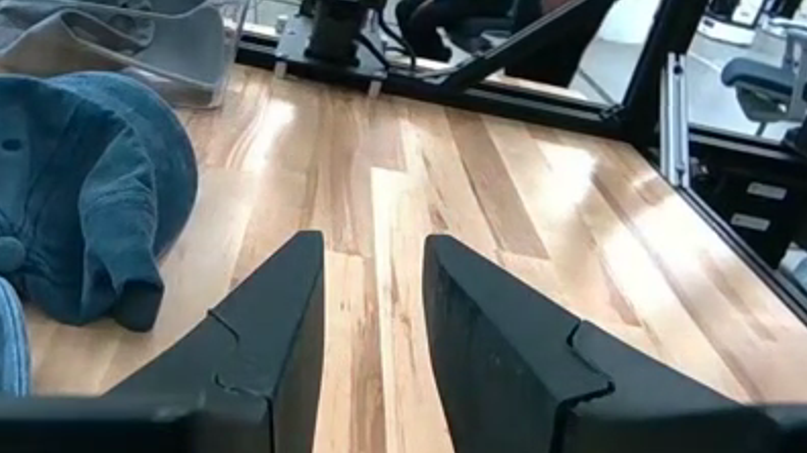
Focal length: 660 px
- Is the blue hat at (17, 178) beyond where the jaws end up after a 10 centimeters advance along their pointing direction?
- Yes.
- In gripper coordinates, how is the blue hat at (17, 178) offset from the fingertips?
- Left by 17.5 centimeters; down by 7.6 centimeters; forward by 22.6 centimeters.
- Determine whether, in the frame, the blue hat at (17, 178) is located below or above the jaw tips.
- Above.
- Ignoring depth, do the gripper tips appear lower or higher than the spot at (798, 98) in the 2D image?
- Lower.
